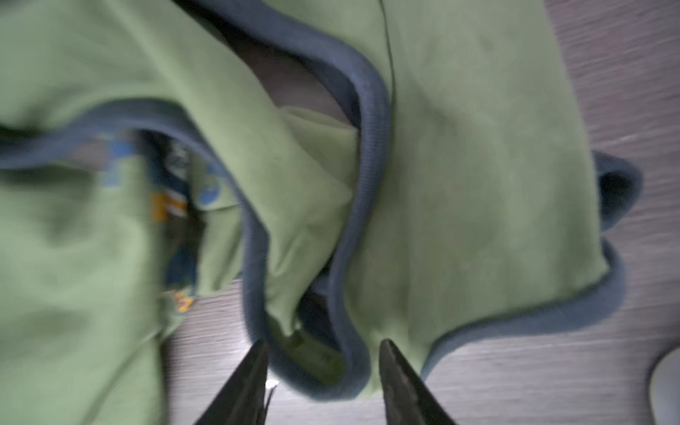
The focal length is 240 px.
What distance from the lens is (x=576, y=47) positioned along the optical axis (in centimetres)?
10.2

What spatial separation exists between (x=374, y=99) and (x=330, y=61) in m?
0.025

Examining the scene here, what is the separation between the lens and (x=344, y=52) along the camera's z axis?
0.097 metres

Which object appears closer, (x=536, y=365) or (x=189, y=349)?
(x=536, y=365)

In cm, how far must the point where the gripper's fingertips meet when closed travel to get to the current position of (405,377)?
3.4

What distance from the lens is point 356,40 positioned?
110 millimetres

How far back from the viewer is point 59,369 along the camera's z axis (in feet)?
0.476

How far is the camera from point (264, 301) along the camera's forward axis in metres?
0.108

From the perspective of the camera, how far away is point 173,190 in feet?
0.391

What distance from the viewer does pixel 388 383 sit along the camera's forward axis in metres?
0.078

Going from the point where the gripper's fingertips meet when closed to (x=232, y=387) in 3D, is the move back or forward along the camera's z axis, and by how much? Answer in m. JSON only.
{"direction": "back", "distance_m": 0.026}

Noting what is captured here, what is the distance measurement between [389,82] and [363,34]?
0.079ft

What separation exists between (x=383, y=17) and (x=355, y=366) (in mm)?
145

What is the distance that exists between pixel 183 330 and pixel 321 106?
0.157 meters

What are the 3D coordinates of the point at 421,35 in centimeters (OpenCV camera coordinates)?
(4.0, -7.1, 10.1)

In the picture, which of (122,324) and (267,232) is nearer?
(267,232)

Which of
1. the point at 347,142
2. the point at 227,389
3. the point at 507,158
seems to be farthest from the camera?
the point at 347,142

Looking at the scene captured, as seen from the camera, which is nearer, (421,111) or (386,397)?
(386,397)

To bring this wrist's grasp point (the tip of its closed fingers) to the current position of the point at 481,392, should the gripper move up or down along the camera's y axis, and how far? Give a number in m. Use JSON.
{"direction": "down", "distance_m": 0.036}

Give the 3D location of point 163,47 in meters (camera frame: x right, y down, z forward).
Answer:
(-0.055, -0.052, 0.079)

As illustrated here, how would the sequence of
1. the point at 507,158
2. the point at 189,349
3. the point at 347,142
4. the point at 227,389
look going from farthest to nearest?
the point at 189,349 > the point at 347,142 > the point at 507,158 > the point at 227,389

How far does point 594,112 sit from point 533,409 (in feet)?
0.437

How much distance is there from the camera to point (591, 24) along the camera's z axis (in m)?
0.100

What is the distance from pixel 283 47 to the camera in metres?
0.107

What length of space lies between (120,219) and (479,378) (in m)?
0.190

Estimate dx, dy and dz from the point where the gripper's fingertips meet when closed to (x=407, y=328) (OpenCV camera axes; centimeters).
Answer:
(3.9, -0.1, 1.6)

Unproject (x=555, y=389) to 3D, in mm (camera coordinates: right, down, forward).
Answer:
(111, 79, 115)
